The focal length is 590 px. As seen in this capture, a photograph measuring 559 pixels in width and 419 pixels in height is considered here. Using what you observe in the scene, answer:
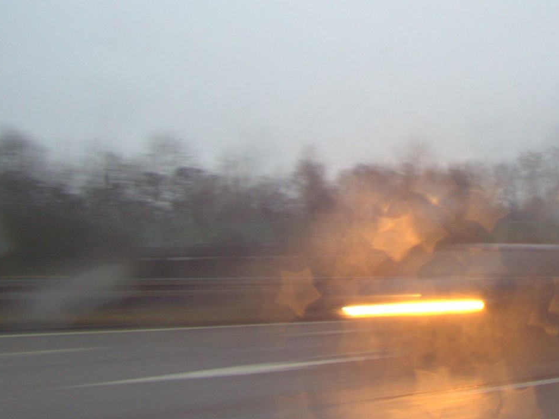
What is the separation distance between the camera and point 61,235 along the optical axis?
90.5 ft

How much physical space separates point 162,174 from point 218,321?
34747 millimetres

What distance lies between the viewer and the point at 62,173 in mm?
40828

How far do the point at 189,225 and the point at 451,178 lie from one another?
59.3ft

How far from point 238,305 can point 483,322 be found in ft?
17.0

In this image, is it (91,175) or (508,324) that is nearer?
(508,324)

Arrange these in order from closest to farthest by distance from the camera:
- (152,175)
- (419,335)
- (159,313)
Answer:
(419,335) → (159,313) → (152,175)

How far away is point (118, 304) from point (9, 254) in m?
17.6

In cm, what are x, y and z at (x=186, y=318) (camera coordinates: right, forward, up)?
(-151, 1012, -174)

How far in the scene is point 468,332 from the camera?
7.80 meters

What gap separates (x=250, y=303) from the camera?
11.4 meters

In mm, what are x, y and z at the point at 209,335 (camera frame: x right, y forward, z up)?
(-972, 8667, -1753)

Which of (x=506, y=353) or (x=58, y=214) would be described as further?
(x=58, y=214)

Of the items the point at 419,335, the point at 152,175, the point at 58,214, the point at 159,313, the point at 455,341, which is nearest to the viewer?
the point at 455,341

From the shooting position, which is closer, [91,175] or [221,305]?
[221,305]

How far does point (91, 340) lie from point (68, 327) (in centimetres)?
73

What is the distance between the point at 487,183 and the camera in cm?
3833

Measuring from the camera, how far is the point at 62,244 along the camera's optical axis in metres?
28.4

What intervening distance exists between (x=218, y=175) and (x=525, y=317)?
3634 cm

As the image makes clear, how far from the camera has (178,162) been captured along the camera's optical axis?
139 feet

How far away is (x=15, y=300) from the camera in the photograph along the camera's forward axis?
33.8ft

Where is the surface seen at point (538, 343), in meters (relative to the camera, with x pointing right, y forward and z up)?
(3.45, 7.32, -1.73)

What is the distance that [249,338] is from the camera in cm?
841
